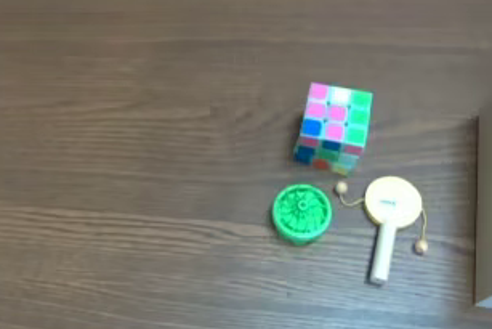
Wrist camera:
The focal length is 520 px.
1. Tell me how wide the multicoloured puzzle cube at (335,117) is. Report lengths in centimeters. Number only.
5.5
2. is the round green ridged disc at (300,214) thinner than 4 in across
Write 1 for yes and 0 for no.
1
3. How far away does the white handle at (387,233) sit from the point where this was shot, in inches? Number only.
18.1
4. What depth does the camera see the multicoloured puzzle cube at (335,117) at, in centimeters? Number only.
45.7
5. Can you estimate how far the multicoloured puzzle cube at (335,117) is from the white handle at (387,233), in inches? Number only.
4.4
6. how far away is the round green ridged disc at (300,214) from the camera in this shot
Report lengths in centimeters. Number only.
46.0
